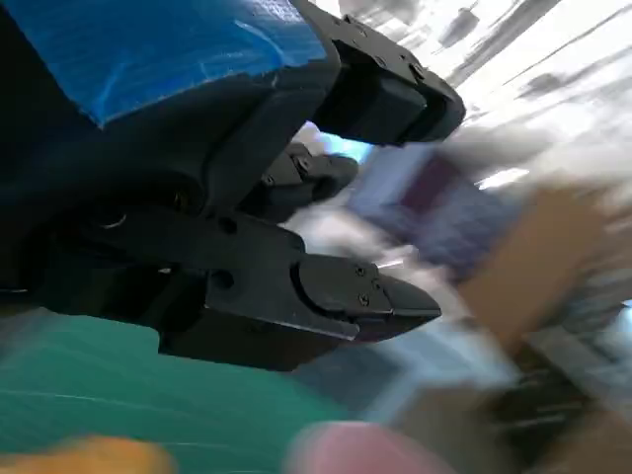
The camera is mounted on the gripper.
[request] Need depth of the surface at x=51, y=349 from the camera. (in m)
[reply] Around 0.299 metres.
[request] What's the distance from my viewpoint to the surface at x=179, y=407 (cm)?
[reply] It's roughly 32.1 centimetres from the lens.
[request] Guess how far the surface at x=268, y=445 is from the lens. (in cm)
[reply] About 33.8 centimetres.
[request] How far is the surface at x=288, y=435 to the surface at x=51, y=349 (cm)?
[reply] The distance is about 21.6 centimetres.
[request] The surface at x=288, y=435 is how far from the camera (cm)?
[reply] 36.3 centimetres, roughly.
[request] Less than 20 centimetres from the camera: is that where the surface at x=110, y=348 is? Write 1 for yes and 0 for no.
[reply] 0
